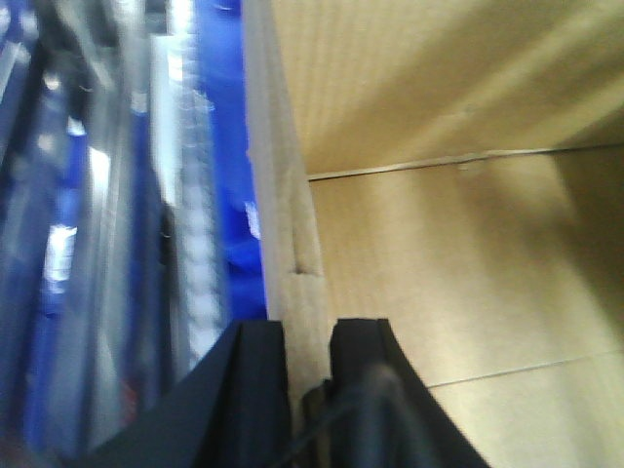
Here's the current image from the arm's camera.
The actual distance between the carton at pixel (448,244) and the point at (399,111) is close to 10.0 cm.
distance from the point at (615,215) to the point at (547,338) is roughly 11.6 cm
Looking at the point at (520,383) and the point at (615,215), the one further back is the point at (615,215).
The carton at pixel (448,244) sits 32.9 cm from the camera.
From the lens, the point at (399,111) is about 29.0 cm away.
